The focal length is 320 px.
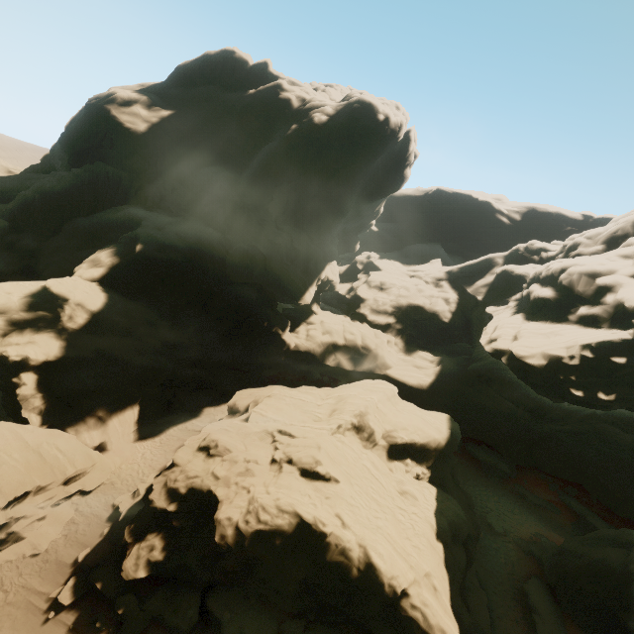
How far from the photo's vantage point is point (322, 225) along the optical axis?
1521 inches

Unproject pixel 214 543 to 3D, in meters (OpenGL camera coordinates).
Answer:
(-4.82, -10.64, -14.90)

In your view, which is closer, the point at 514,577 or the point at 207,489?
the point at 207,489

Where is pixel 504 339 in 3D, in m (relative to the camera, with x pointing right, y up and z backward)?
(14.84, -1.76, -25.06)

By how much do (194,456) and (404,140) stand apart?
43728 millimetres

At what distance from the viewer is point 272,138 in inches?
1626

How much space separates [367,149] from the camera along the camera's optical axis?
37.0 metres

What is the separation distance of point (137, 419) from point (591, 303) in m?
36.9

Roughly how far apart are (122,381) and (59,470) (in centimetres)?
660

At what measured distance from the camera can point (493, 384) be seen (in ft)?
101

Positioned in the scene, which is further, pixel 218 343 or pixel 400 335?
pixel 400 335

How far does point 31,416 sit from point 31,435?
1.75 meters

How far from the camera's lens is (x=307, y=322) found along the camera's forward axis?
132 ft

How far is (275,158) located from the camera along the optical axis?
3650 cm

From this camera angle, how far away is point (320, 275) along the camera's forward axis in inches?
1531

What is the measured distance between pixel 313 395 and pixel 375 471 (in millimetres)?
6976

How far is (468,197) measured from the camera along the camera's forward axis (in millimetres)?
64000

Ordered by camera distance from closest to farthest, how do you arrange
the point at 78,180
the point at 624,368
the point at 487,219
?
the point at 624,368 < the point at 78,180 < the point at 487,219

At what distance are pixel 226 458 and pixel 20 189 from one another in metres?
46.4

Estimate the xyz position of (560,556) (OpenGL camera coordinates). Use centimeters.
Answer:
(1629, -1603, -2123)

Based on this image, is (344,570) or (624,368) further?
(624,368)

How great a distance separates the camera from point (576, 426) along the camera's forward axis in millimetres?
31391

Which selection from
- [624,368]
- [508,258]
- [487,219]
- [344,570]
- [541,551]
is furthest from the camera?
[487,219]
